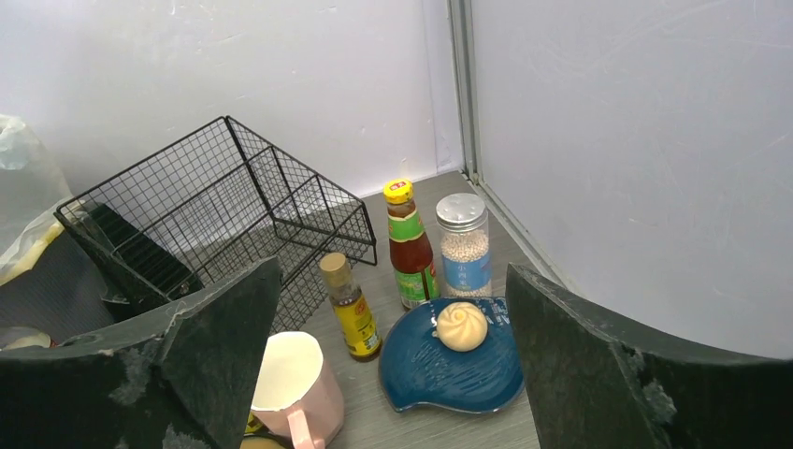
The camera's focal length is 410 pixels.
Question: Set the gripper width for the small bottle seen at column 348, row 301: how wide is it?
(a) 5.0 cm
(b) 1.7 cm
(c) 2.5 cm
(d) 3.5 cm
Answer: (d)

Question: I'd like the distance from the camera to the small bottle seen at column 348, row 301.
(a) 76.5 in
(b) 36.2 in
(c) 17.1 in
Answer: (c)

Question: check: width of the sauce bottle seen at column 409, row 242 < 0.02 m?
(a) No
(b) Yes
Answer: (a)

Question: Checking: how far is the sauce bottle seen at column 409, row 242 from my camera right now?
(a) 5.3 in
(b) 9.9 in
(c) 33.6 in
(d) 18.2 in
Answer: (d)

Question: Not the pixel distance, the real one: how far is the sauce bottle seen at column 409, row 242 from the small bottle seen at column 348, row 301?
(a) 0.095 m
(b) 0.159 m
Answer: (a)

